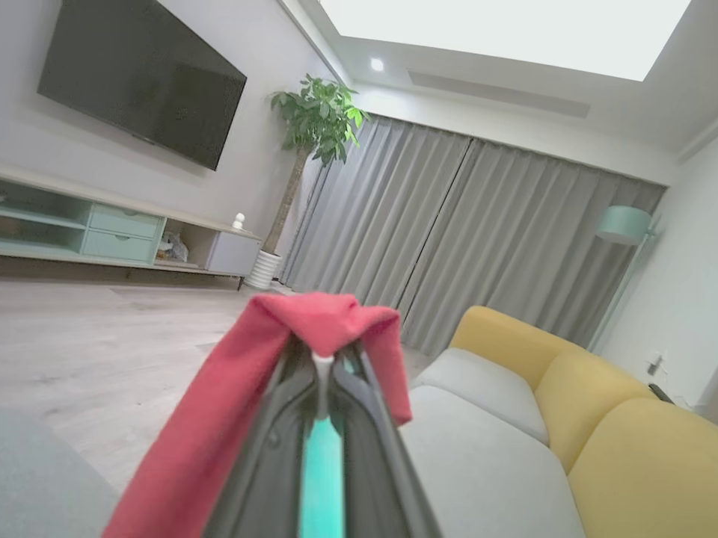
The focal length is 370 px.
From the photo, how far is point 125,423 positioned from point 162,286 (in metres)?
1.525

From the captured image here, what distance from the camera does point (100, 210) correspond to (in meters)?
1.807

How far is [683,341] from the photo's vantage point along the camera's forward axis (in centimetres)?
167.8

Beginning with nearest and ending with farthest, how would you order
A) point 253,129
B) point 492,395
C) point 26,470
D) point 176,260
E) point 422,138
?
point 26,470 < point 492,395 < point 176,260 < point 253,129 < point 422,138

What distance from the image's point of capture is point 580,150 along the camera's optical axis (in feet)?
10.533

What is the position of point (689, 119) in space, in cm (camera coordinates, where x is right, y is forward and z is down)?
(213.8, 260.1, -96.6)

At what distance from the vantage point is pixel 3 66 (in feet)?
4.907

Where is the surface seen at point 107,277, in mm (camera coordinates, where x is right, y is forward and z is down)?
(-1532, 2098, 47)

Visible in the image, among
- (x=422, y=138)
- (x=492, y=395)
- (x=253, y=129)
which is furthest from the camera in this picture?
(x=422, y=138)

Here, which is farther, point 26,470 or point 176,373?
point 176,373

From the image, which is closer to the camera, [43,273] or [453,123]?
[43,273]

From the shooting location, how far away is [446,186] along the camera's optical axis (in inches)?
142.47

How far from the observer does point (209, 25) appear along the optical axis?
232.1 centimetres

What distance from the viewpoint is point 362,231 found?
3.855 m

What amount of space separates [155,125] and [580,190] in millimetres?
3228

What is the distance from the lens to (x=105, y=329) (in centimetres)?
151.4

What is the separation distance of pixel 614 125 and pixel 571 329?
5.266ft

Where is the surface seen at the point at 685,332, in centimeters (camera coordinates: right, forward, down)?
(142.7, 170.0, 28.2)

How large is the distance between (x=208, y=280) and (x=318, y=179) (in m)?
1.749

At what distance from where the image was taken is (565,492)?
101.9cm

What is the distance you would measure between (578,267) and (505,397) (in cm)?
189.6

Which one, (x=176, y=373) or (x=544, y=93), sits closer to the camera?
(x=176, y=373)

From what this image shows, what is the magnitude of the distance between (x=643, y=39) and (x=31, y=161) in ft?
10.062
